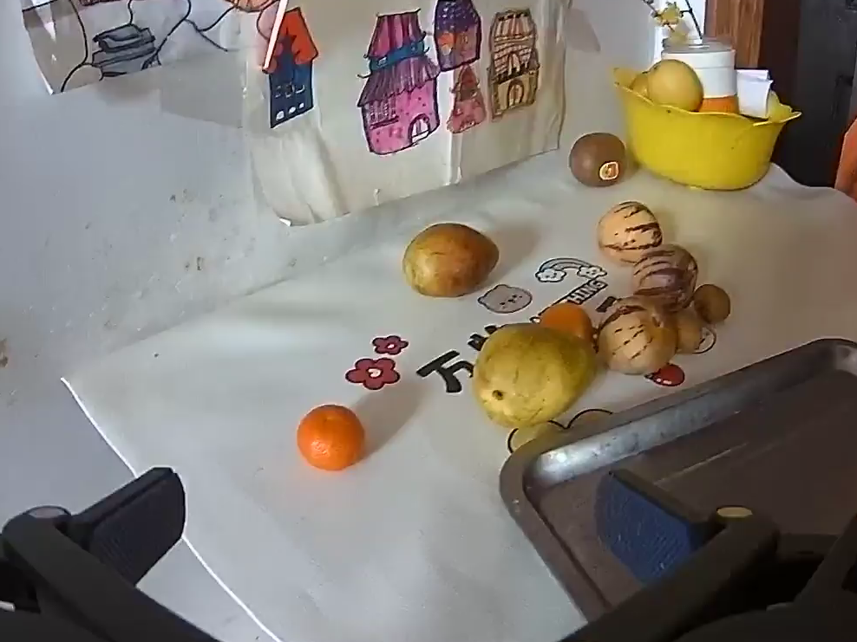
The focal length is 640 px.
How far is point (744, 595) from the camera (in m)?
0.073
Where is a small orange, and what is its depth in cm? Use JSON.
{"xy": [332, 431], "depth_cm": 31.0}
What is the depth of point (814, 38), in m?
0.734
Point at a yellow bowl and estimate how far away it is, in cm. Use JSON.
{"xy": [698, 149], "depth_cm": 58.5}
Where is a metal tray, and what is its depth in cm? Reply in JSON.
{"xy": [790, 435], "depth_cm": 32.0}
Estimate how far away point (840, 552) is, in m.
0.070
